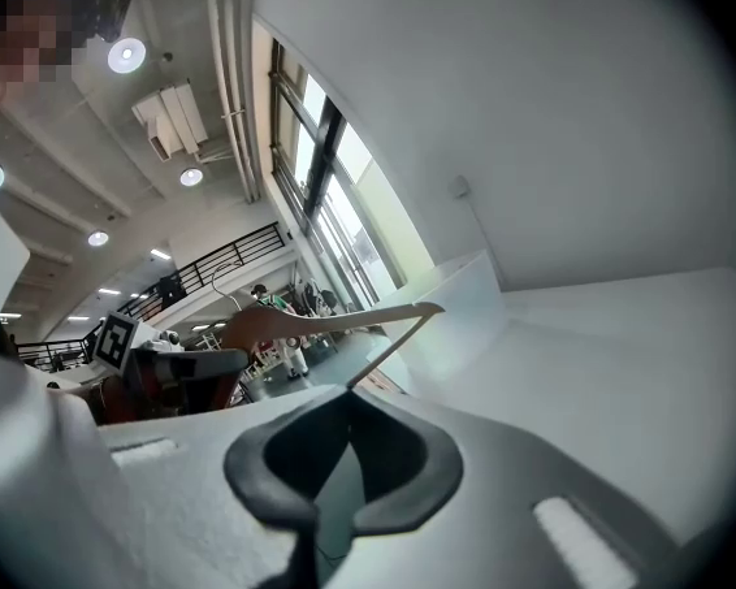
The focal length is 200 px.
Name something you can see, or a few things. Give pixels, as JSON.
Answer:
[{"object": "hanger", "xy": [323, 324]}]

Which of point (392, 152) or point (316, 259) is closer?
point (392, 152)

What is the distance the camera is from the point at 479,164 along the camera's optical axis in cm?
69.1

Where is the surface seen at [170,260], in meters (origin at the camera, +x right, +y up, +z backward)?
(-5.430, 0.911, -3.886)

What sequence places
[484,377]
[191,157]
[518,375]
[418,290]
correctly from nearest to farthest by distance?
1. [518,375]
2. [484,377]
3. [418,290]
4. [191,157]

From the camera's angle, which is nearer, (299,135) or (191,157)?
(299,135)

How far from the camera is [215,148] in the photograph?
317.1cm

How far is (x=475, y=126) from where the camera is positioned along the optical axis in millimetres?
599

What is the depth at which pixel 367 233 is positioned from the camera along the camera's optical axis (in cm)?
221.4

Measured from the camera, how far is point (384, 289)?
2.74 m

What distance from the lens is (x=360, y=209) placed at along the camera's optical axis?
213.6cm

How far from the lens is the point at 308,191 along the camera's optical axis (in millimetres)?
2879

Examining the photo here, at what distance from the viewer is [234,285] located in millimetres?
4581

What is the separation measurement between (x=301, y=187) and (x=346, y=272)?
190.4 centimetres

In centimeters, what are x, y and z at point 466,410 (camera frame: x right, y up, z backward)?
(21.1, -24.4, -36.5)

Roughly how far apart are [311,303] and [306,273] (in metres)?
0.89

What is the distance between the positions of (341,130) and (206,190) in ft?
17.31

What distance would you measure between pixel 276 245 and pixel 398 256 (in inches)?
165.64
